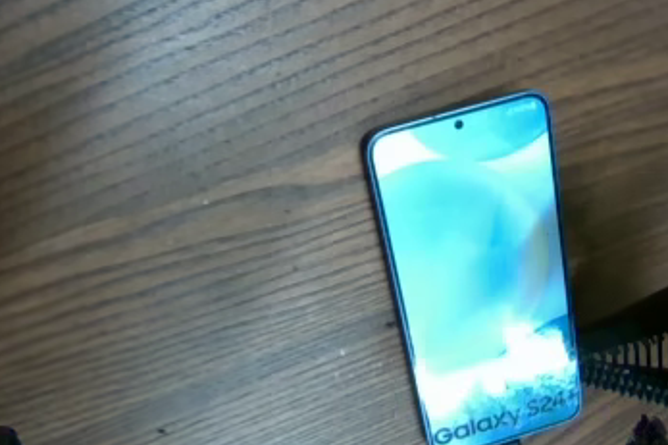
Camera-to-phone range? No need to be exact.
10 inches

Could you tell me the width of the phone? No need to be exact.
3 inches

